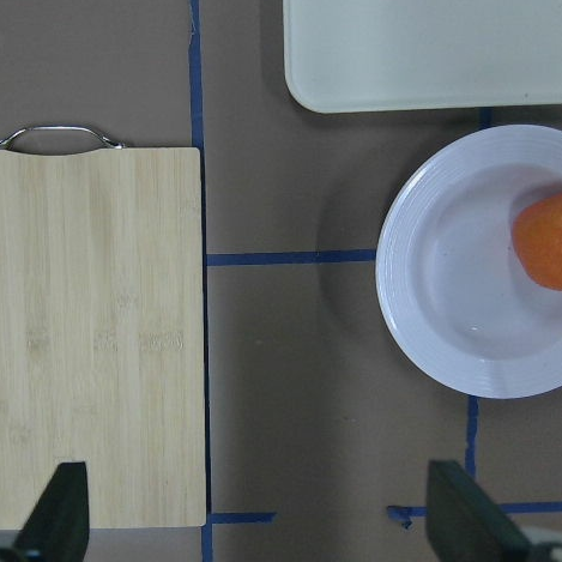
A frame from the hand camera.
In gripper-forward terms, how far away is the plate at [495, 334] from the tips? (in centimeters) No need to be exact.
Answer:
32
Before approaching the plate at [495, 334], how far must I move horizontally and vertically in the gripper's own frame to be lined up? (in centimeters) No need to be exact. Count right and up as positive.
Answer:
23, -3
